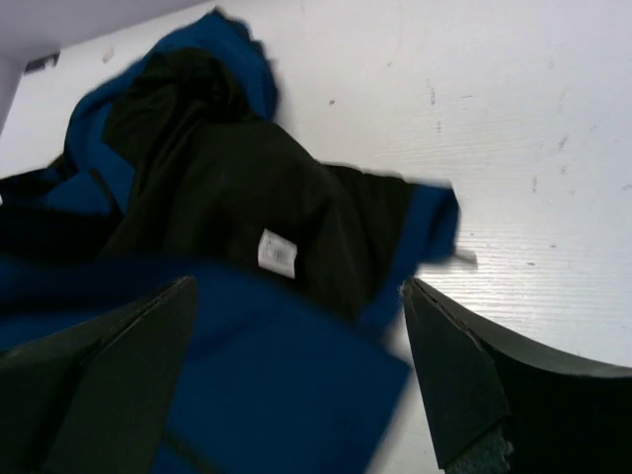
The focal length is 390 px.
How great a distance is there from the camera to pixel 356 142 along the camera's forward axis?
408mm

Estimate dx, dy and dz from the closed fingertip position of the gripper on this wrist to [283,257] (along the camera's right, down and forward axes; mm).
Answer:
(-23, -4, 196)

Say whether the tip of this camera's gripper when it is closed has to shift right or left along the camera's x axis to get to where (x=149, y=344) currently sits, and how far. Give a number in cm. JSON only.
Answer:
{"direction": "left", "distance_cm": 4.0}

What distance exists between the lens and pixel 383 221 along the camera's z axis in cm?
34.8

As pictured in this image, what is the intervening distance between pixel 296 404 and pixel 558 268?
0.775 feet

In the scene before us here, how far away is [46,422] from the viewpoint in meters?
0.067

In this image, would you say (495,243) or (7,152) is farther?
(7,152)

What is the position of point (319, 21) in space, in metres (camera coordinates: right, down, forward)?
(0.004, -0.275, 0.475)

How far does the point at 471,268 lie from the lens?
0.328 meters

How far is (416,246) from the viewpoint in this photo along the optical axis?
1.101 feet

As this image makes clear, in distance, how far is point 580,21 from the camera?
348 mm

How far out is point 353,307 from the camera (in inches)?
13.10

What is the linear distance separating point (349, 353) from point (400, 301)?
0.062 metres

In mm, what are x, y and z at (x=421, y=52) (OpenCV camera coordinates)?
(111, -201, 406)

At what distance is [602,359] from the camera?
0.274 meters

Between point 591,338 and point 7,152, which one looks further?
point 7,152

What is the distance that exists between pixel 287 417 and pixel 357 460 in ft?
0.221

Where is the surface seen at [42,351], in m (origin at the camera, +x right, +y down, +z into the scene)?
(-0.055, 0.022, 0.076)

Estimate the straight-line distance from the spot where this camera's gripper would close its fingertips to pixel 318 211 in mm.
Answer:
197

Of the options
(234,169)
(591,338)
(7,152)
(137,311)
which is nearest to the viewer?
(137,311)

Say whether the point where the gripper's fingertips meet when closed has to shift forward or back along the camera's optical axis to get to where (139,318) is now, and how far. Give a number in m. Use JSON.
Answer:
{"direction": "back", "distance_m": 0.048}

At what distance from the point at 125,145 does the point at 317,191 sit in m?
0.220

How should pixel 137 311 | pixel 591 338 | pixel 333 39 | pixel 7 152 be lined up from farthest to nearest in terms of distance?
pixel 7 152, pixel 333 39, pixel 591 338, pixel 137 311

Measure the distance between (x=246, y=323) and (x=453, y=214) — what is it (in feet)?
0.669

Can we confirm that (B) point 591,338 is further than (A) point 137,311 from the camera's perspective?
Yes

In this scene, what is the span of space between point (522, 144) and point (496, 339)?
0.309 m

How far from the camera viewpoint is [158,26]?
2.031 feet
